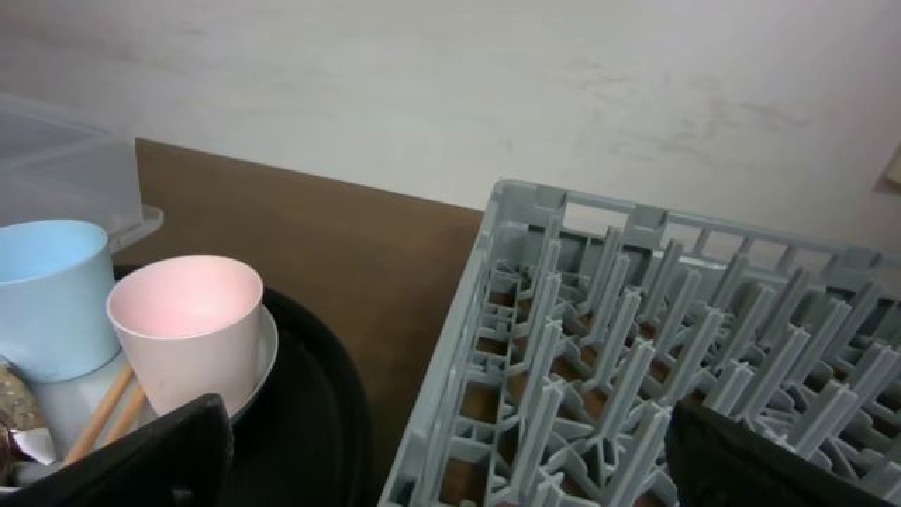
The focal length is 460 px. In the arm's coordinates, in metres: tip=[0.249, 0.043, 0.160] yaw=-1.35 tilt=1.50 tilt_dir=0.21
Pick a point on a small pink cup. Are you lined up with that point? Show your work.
Small pink cup: at (183, 304)
Where the gripper would land if lowered straight down: below the picture
Offset right in the picture ≈ -0.151 m
Offset up in the picture ≈ 0.162 m
Picture right, in the arm's axes = (cos(yaw), sin(yaw)) = (cos(-1.35), sin(-1.35)) = (0.219, -0.976)
Picture up, in the arm's axes = (-sin(yaw), cos(yaw)) = (0.976, 0.219)
Move = offset right · picture right + offset up · picture up = -0.151 · (0.219, -0.976) + 0.162 · (0.976, 0.219) = (0.125, 0.183) m
New position = tip + move = (0.249, 0.043) + (0.125, 0.183) = (0.374, 0.226) m
Length of the move = √(0.125² + 0.183²) = 0.222 m
Lined up (within 0.02 m)? 0.222 ≥ 0.02, so no
